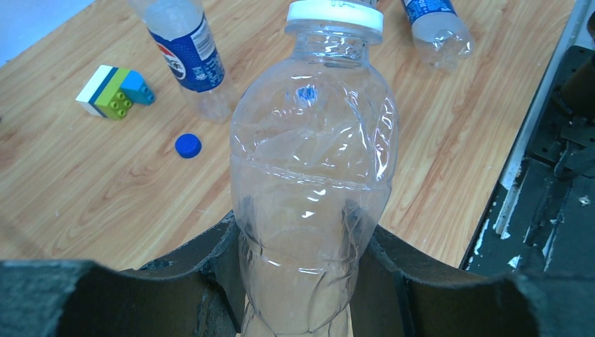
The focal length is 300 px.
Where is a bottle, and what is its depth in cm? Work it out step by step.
Position in the image: (313, 136)
Edge pixels: (230, 168), (394, 168)
Apparent span = 394 - 230 = 164 px
Actual span ≈ 5.1 cm
Depth = focal length · actual span / apparent span = 300 · 5.1 / 164 = 9.3 cm
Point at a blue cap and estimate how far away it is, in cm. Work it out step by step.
Position in the image: (189, 147)
Edge pixels: (182, 134), (193, 156)
Apparent span = √((193 - 182)² + (156 - 134)²) = 25 px
Actual span ≈ 3.2 cm
Depth = focal length · actual span / apparent span = 300 · 3.2 / 25 = 38.4 cm
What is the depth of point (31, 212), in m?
0.358
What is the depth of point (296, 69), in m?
0.089
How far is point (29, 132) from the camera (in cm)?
41.3
